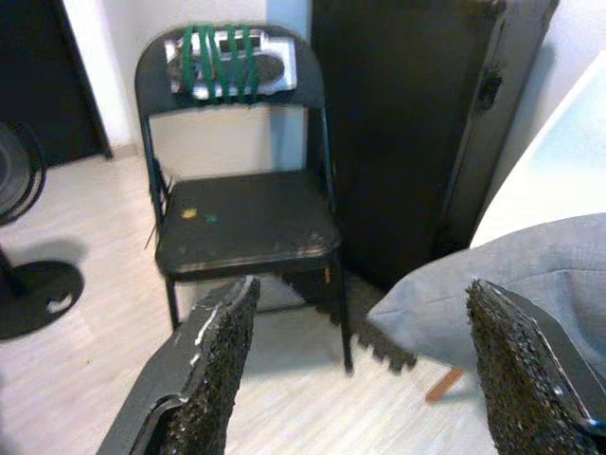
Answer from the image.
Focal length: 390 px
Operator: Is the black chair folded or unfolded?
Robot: The black chair is unfolded and standing upright.
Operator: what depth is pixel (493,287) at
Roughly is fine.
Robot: approx. 10 centimetres
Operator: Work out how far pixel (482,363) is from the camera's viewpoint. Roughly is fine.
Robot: approx. 10 centimetres
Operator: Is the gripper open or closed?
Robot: The gripper is open, with its two fingers spread apart.
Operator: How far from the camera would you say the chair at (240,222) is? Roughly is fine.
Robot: approx. 85 centimetres
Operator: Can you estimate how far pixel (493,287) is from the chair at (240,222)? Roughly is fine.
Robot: approx. 77 centimetres
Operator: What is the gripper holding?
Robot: The gripper isn't holding anything between its fingers.
